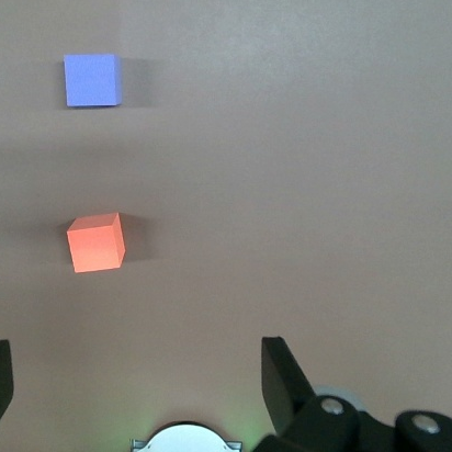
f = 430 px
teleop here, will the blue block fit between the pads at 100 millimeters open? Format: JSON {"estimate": true}
